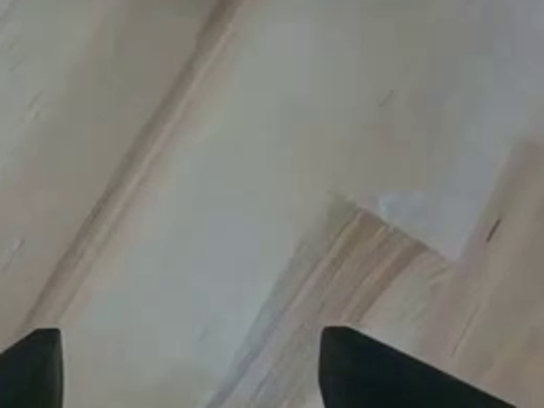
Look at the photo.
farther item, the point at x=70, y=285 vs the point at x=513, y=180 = point at x=513, y=180
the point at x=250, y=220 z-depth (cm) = 20.4
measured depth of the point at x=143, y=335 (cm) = 18.7
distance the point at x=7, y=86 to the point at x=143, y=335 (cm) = 8.7
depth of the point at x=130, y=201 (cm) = 19.7
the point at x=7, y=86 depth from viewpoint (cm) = 19.9
